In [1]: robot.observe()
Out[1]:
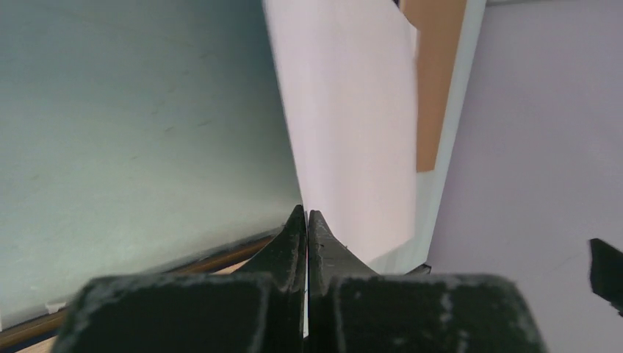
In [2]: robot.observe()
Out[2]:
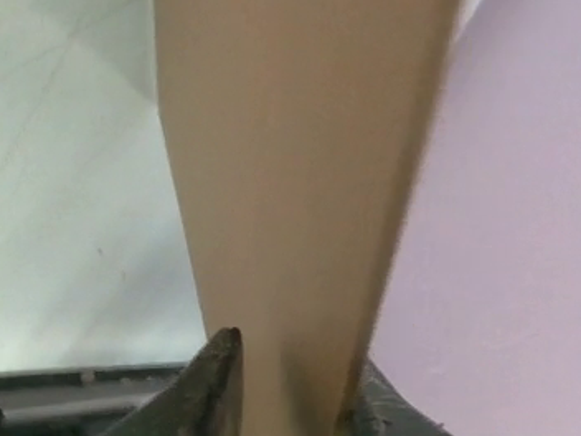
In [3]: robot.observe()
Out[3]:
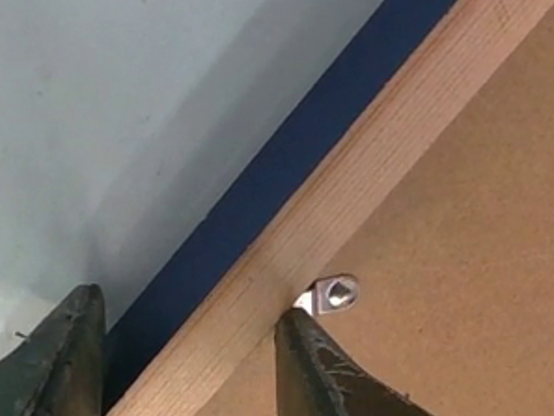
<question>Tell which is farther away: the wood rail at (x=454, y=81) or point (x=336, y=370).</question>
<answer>the wood rail at (x=454, y=81)</answer>
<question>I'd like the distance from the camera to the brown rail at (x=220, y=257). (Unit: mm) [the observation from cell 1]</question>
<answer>roughly 271 mm</answer>
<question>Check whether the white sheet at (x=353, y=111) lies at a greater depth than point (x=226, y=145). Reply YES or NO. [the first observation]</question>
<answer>YES</answer>
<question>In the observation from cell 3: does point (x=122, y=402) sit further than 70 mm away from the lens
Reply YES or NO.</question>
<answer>YES</answer>
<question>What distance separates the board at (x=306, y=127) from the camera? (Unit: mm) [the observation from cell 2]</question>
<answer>roughly 113 mm</answer>
